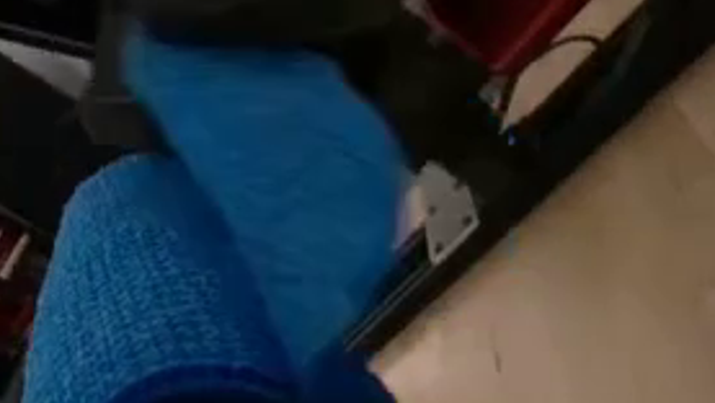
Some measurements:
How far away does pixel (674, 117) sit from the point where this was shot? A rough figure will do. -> Approximately 57 cm.
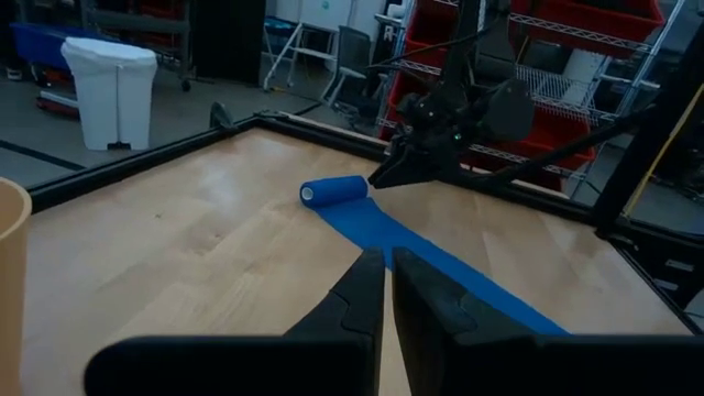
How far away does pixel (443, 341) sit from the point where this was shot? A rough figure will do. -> Approximately 6 cm.
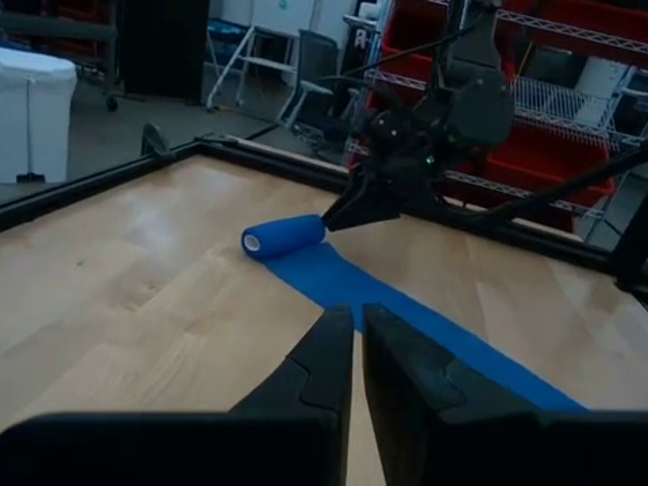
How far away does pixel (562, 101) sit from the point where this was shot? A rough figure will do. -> Approximately 213 cm.
